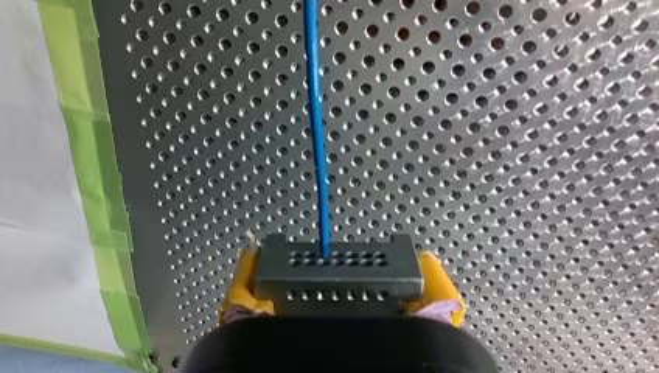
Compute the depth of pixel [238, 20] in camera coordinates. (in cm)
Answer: The estimated depth of pixel [238, 20] from the camera is 31.5cm.
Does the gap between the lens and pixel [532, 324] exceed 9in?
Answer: yes
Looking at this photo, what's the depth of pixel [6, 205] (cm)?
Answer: Looking through the camera, pixel [6, 205] is about 46.4cm away.
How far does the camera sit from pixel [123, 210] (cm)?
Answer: The estimated depth of pixel [123, 210] from the camera is 43.3cm.
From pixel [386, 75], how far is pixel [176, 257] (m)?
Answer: The distance separating pixel [386, 75] and pixel [176, 257] is roughly 0.274m.
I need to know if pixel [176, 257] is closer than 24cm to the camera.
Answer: no
